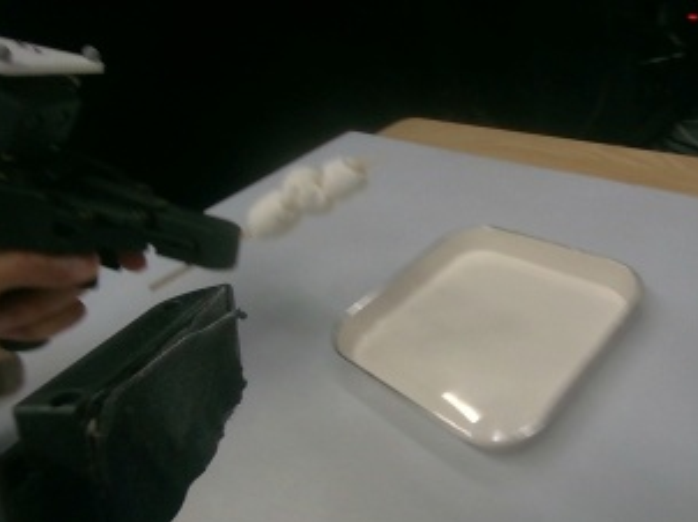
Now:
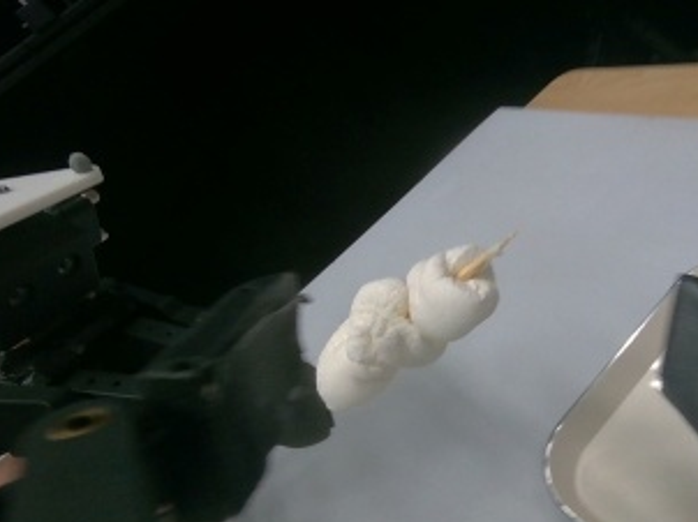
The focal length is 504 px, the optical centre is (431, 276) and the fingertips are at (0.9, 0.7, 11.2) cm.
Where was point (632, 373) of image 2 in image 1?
[409, 282]
